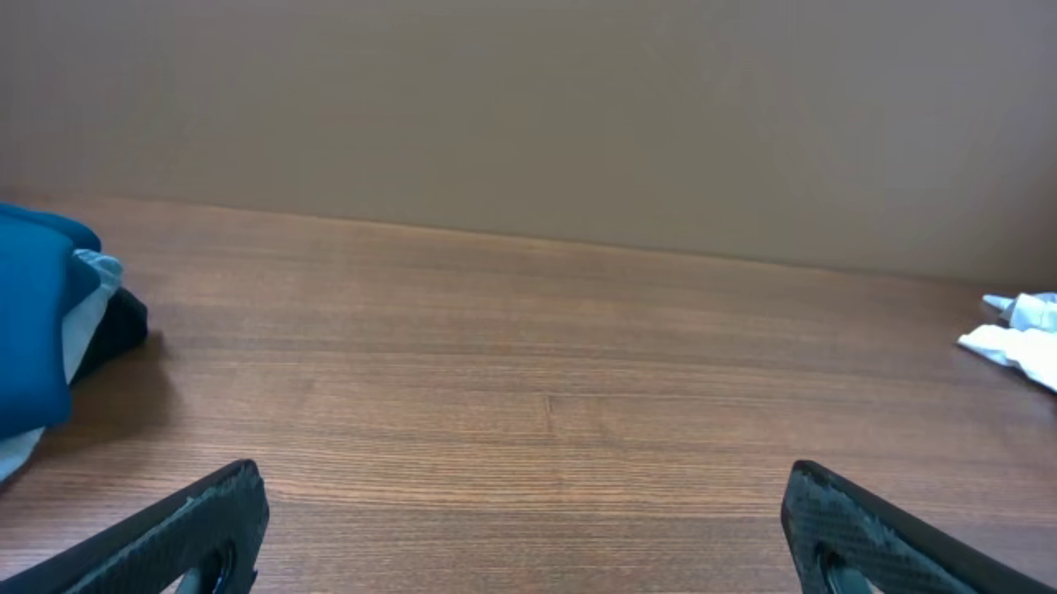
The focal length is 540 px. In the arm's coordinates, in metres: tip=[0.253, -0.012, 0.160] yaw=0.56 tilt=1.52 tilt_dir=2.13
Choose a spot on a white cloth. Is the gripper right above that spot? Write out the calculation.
White cloth: at (83, 319)
Spot straight below the gripper: below the picture
Gap right in the picture ~ -0.234 m
Gap up in the picture ~ 0.182 m
Picture right, in the arm's axes = (cos(yaw), sin(yaw)) = (cos(0.56), sin(0.56)) = (0.847, 0.531)
Picture up, in the arm's axes = (-sin(yaw), cos(yaw)) = (-0.531, 0.847)
Move = gap right * picture right + gap up * picture up = -0.234 * (0.847, 0.531) + 0.182 * (-0.531, 0.847) = (-0.295, 0.030) m
Goal = tip + move = (0.253, -0.012) + (-0.295, 0.030) = (-0.042, 0.018) m
Distance to move = sqrt((-0.295)**2 + 0.030**2) = 0.297 m
Lined up (within 0.02 m)? 0.297 >= 0.02, so no
